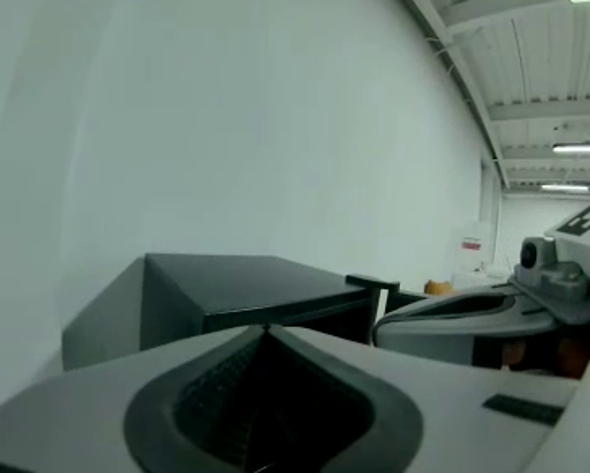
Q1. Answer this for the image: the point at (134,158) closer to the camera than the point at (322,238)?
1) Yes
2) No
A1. 1) Yes

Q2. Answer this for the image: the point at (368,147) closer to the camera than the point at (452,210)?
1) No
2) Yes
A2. 2) Yes

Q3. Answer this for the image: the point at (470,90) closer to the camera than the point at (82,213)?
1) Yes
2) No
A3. 2) No

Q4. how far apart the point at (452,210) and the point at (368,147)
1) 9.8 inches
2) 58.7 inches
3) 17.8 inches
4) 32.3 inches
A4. 2) 58.7 inches

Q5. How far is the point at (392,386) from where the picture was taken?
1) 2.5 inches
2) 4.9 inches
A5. 1) 2.5 inches

